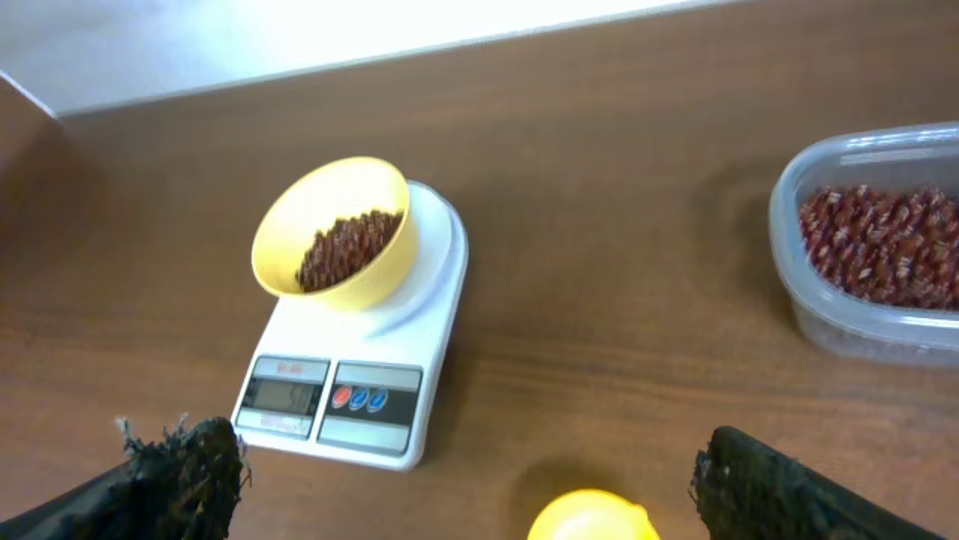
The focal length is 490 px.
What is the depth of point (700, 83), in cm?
42.8
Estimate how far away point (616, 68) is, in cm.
47.4
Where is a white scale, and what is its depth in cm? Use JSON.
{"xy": [337, 390], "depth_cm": 33.2}
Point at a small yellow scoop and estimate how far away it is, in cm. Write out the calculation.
Position in the image: (591, 515)
Opposite edges: (540, 514), (646, 514)
Span in the image = 646 - 540 = 106 px
Real span ≈ 5.1 cm
Depth = focal length * real span / span in the image = 490 * 5.1 / 106 = 23.6 cm
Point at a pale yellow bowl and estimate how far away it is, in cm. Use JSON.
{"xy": [354, 186], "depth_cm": 37.6}
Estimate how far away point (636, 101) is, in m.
0.439
